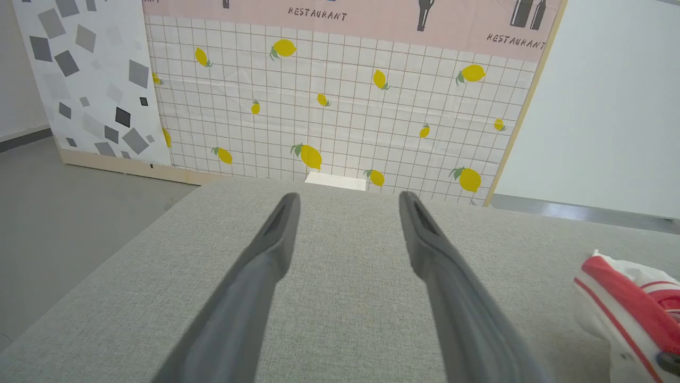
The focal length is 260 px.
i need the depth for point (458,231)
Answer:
About 36.8cm.
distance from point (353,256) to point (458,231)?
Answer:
About 17.0cm, straight-line.
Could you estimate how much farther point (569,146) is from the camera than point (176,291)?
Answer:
Roughly 79.4cm farther from the camera.
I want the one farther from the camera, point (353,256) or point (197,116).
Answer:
Point (197,116) sits farther back.
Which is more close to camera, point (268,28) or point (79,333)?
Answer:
Point (79,333) sits closer.
